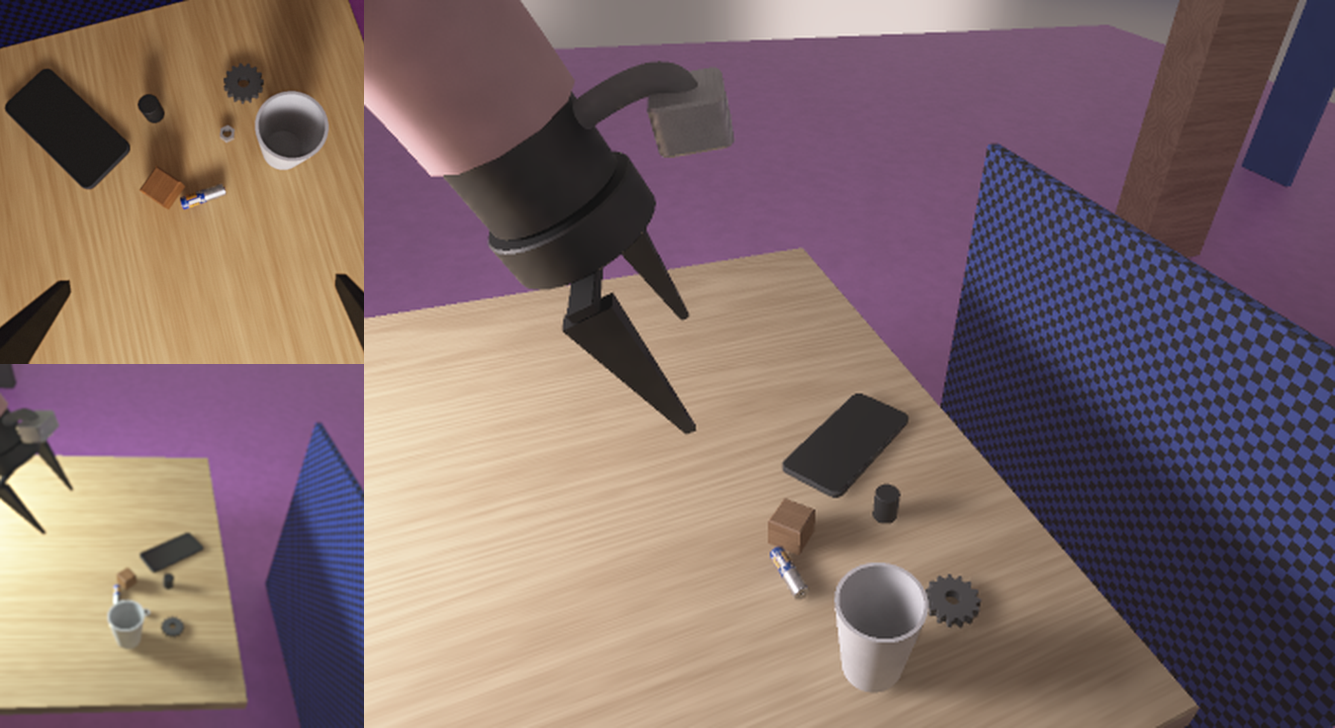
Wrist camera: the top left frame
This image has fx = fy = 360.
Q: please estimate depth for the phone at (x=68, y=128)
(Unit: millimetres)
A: 445 mm.
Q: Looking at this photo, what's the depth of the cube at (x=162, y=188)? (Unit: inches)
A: 15.3 in.
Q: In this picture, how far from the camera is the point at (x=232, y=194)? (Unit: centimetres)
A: 40.5 cm.
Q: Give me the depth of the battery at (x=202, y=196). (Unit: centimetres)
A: 39.7 cm.
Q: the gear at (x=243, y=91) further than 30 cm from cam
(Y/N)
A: Y.
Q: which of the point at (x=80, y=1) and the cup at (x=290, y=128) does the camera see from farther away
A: The point at (x=80, y=1).
